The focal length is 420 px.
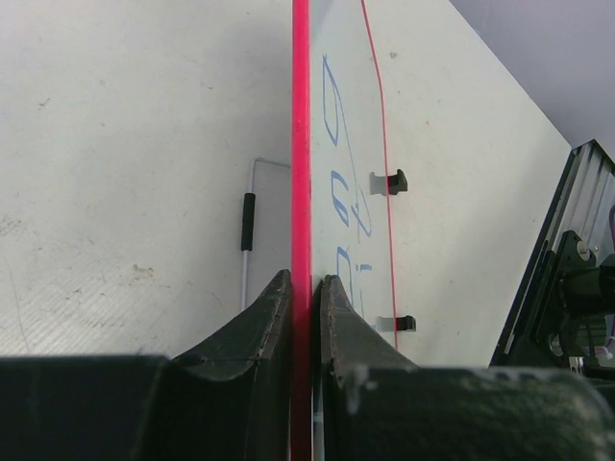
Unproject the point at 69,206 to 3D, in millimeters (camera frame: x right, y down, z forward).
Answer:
(-181, -18, 321)

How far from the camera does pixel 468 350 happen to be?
459mm

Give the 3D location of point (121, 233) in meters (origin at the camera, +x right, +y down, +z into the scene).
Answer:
(-0.146, 0.003, 0.333)

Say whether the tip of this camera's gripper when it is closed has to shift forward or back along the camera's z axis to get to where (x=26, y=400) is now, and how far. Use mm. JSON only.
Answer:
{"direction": "back", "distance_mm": 117}

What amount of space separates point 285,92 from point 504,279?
35.1cm

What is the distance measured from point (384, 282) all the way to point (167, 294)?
0.206m

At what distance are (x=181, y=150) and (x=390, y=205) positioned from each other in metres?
0.227

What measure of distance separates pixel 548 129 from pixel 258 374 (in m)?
0.728

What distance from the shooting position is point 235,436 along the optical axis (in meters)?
0.057

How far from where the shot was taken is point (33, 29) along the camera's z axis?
34.3cm

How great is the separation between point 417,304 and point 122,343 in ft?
0.944

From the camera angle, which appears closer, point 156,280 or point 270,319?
point 270,319

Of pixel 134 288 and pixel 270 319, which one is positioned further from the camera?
pixel 134 288

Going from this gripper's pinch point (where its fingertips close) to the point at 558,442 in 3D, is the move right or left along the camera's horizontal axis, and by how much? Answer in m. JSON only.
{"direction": "right", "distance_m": 0.017}

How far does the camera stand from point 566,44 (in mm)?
613

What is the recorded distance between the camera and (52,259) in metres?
0.307

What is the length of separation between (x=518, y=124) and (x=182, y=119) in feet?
1.619

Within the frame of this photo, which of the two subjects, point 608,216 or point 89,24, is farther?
point 608,216

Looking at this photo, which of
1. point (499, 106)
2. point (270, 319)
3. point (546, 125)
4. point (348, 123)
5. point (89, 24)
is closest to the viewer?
point (270, 319)

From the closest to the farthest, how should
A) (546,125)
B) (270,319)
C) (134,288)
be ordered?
(270,319) → (134,288) → (546,125)

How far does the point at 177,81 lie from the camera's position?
0.387m

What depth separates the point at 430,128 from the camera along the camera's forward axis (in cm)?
52.3

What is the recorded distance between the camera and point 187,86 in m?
0.390

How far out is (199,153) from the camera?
378mm

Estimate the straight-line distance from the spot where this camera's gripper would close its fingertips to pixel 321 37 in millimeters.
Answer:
101

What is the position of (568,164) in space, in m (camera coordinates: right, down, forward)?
(0.425, -0.107, 0.656)

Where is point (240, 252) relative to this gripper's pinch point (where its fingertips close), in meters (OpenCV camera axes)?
(-0.060, 0.000, 0.222)
